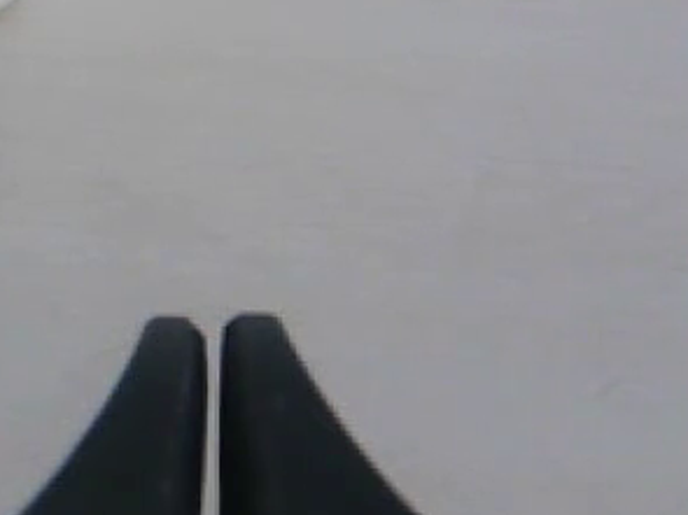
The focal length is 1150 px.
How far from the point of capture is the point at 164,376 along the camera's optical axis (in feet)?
0.335

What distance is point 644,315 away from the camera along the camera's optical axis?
39.2 centimetres

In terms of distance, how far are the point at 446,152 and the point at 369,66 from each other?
2.41 inches

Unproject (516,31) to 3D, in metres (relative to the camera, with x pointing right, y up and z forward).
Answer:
(0.077, 0.101, 0.514)

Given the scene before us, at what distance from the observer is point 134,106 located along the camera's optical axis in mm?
438

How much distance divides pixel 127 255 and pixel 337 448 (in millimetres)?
294

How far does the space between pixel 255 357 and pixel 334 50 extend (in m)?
0.389

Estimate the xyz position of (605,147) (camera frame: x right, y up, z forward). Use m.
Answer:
(0.101, 0.043, 0.458)

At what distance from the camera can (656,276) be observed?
40.7 centimetres

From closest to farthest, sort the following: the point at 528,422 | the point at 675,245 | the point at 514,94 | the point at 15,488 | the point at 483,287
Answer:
the point at 15,488 → the point at 528,422 → the point at 483,287 → the point at 675,245 → the point at 514,94

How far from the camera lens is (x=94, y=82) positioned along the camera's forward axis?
1.463 feet

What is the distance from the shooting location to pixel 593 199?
0.434m

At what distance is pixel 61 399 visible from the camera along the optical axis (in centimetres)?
33.3

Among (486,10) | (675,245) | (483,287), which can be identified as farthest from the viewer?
(486,10)

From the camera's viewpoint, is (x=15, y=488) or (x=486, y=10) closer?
(x=15, y=488)

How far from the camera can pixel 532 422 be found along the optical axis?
352 millimetres

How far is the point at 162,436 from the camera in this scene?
9.2 cm

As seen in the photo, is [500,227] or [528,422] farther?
[500,227]

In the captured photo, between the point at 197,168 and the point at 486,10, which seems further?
the point at 486,10

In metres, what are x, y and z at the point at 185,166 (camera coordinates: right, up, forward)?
(-0.057, 0.033, 0.416)

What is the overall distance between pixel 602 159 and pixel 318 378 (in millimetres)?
163

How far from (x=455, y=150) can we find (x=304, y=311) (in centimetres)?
10.8
